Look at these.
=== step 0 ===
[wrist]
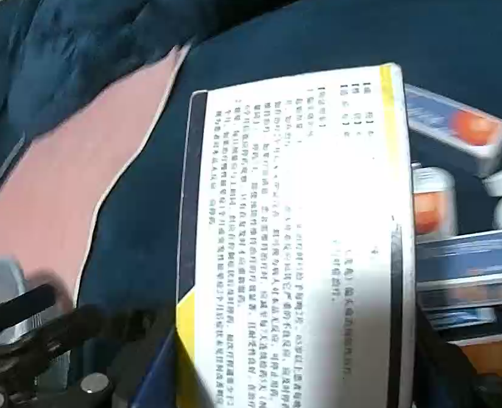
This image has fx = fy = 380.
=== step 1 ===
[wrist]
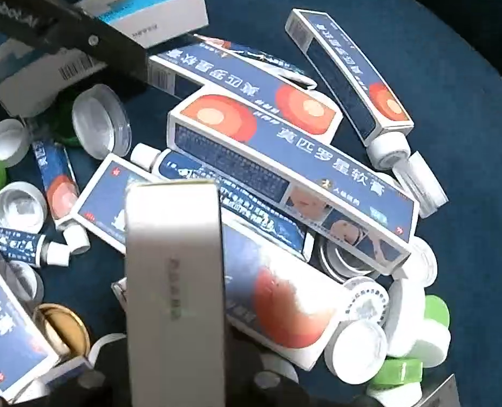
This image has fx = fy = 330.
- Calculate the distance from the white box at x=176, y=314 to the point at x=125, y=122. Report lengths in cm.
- 13.9 centimetres
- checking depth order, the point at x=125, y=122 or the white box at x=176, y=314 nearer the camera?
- the white box at x=176, y=314
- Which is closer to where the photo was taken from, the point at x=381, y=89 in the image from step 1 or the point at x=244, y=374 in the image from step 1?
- the point at x=244, y=374 in the image from step 1
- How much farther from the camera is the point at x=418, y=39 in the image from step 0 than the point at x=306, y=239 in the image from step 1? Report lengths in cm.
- 16.9 centimetres
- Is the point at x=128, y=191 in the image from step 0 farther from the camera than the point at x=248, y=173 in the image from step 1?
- yes
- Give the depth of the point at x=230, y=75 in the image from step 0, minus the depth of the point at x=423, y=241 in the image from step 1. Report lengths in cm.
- 26.5 centimetres
